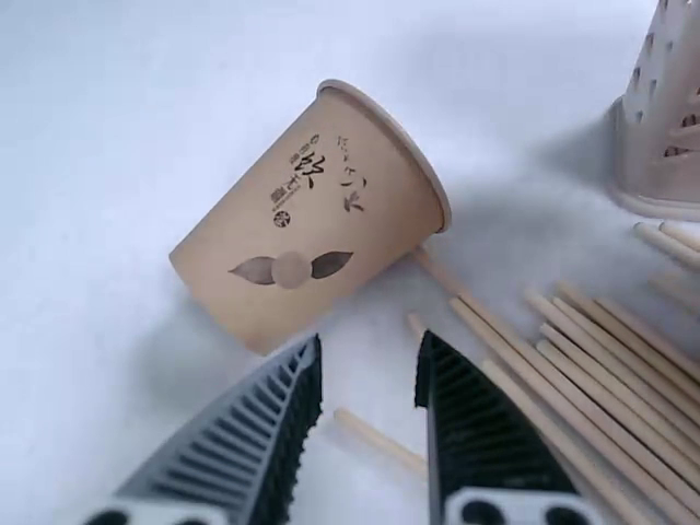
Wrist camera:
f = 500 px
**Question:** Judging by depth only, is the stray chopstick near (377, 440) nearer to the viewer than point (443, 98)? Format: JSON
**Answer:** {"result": true}

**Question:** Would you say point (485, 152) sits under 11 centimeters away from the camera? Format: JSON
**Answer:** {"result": false}

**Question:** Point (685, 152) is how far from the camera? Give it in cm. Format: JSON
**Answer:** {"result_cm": 15.9}

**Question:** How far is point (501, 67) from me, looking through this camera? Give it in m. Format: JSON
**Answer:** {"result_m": 0.228}

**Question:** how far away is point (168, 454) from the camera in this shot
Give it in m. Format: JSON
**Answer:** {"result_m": 0.091}

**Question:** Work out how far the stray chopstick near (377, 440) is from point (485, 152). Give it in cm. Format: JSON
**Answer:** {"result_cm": 12.3}

